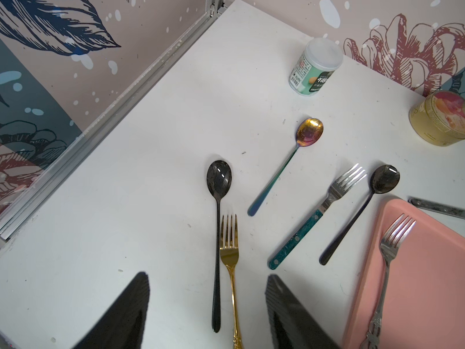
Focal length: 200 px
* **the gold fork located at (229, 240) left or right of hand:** right
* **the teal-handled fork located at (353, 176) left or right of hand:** right
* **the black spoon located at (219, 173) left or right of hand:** right
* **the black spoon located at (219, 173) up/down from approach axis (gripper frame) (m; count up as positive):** -0.049
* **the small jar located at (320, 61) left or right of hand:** right
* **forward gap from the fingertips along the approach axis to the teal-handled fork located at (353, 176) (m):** 0.238
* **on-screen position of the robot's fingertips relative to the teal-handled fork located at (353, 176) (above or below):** below
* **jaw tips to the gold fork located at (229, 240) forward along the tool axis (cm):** 14.6
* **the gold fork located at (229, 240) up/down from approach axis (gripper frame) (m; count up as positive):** -0.123
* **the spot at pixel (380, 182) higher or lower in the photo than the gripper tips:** higher
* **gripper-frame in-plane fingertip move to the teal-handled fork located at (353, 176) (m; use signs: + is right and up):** [0.251, -0.075]
